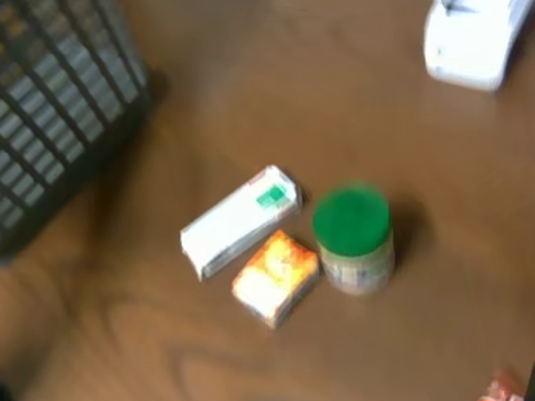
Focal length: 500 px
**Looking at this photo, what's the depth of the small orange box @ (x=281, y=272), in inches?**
~18.7 inches

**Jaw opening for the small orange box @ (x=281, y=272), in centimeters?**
~7.6 centimeters

